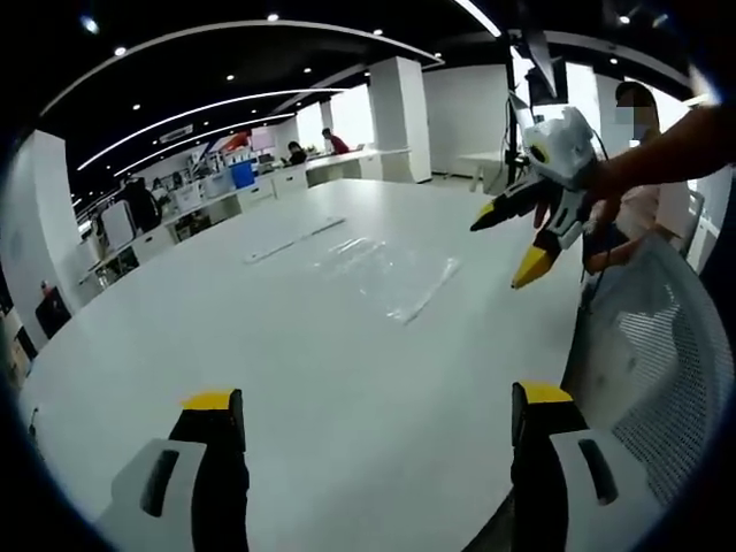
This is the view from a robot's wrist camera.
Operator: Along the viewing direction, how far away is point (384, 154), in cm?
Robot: 352.4 cm
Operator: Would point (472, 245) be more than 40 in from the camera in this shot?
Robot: nope
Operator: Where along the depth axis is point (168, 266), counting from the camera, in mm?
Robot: 580 mm
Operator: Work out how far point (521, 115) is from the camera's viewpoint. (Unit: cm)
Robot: 63.1 cm
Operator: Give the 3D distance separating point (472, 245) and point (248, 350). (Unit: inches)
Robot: 16.7 in
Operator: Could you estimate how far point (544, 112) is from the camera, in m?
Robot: 1.057 m
